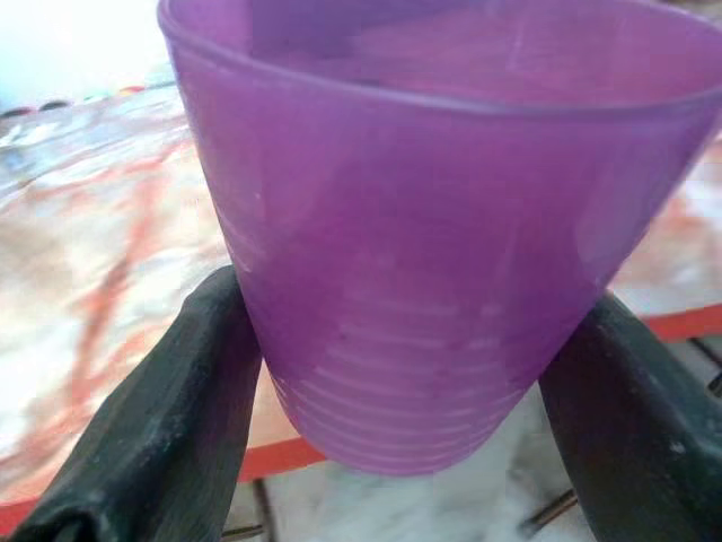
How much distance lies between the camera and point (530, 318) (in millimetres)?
60

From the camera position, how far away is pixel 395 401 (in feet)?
0.229

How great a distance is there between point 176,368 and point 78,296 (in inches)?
10.47

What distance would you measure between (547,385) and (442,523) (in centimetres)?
81.7

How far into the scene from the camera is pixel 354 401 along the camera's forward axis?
0.073 meters

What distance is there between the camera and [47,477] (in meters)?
0.183

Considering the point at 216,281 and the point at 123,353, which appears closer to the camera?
the point at 216,281

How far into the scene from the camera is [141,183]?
413mm

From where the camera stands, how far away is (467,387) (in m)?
0.069

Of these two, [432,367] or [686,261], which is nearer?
[432,367]

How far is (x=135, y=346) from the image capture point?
0.775ft

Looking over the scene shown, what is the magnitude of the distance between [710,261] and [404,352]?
226mm

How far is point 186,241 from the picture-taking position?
0.312 metres

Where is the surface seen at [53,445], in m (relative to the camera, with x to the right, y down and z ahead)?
(-0.131, 0.076, 0.195)

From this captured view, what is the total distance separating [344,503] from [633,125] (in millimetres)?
884

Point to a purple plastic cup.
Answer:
[429, 226]

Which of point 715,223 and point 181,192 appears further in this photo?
point 181,192

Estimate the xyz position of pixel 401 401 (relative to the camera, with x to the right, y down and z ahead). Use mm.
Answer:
(6, 20, 70)
